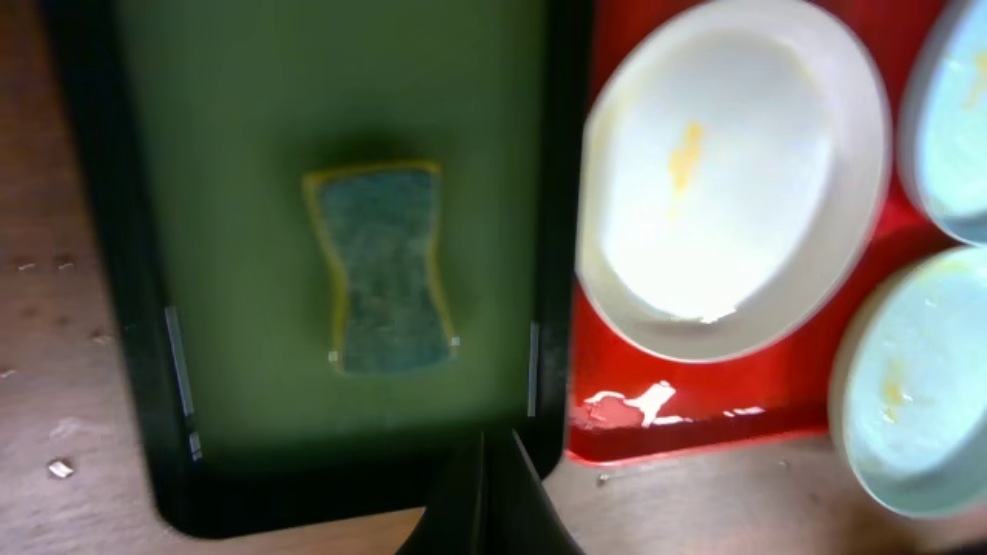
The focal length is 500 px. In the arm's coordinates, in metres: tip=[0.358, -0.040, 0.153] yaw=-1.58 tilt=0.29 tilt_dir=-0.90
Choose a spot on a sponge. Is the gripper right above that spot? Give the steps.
Sponge: pixel (372, 202)
Where the gripper would land: (423, 273)
Gap right in the picture: about -0.020 m
Gap up in the picture: about 0.032 m
Picture right, in the arm's axes = (cos(yaw), sin(yaw)) = (cos(-1.58), sin(-1.58)) = (-0.009, -1.000)
Picture up, in the arm's axes = (-sin(yaw), cos(yaw)) = (1.000, -0.009)
Move = gap right * picture right + gap up * picture up = -0.020 * (-0.009, -1.000) + 0.032 * (1.000, -0.009) = (0.032, 0.020) m
Target = tip + move = (0.358, -0.040) + (0.032, 0.020) = (0.390, -0.020) m
Distance to move = sqrt(0.032^2 + 0.020^2) = 0.038 m
Lined up (within 0.02 m)? 0.038 >= 0.02, so no
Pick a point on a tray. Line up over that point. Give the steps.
Tray: pixel (213, 110)
Where the gripper would land: (423, 273)
Gap right in the picture: about -0.083 m
Gap up in the picture: about 0.069 m
Picture right, in the arm's axes = (cos(yaw), sin(yaw)) = (cos(-1.58), sin(-1.58)) = (-0.009, -1.000)
Picture up, in the arm's axes = (-sin(yaw), cos(yaw)) = (1.000, -0.009)
Move = gap right * picture right + gap up * picture up = -0.083 * (-0.009, -1.000) + 0.069 * (1.000, -0.009) = (0.070, 0.082) m
Target = tip + move = (0.358, -0.040) + (0.070, 0.082) = (0.428, 0.042) m
Distance to move = sqrt(0.070^2 + 0.082^2) = 0.108 m
Already lined up (within 0.02 m)? 0.108 >= 0.02, so no
